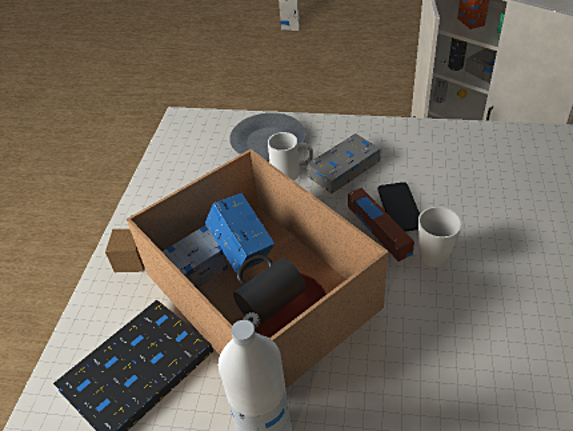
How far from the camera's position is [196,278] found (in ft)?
3.849

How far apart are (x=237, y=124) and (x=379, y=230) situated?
53.4 centimetres

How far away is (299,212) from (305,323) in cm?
31.1

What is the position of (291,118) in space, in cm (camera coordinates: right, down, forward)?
(1.3, -26.3, 156.2)

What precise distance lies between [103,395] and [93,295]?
253 millimetres

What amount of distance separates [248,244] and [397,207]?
392 mm

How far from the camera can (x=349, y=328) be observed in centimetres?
108.1

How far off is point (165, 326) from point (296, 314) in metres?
0.250

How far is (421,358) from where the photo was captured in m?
1.053

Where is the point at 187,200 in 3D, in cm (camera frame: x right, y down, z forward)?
(-20.2, -3.0, 119.2)

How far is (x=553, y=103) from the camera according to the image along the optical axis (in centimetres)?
206.7

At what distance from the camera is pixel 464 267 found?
1191 millimetres

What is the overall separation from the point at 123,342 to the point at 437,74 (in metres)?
1.748

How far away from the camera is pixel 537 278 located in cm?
115.7

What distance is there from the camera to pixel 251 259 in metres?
1.101

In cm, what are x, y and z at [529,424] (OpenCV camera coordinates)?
(40.7, 35.0, 95.1)

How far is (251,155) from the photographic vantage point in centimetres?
124.4

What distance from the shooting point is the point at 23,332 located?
2314 millimetres
